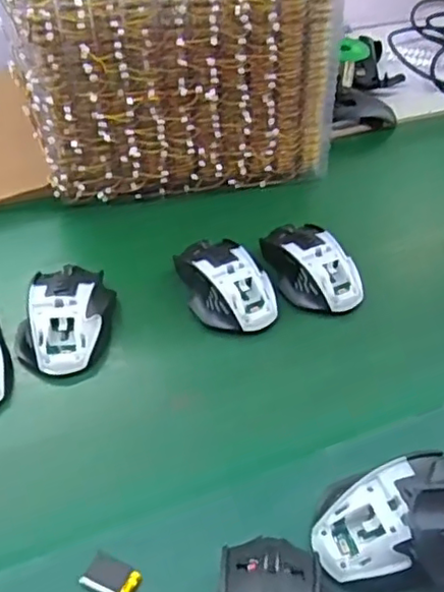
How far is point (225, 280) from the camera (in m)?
0.558
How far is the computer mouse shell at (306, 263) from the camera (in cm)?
60.2
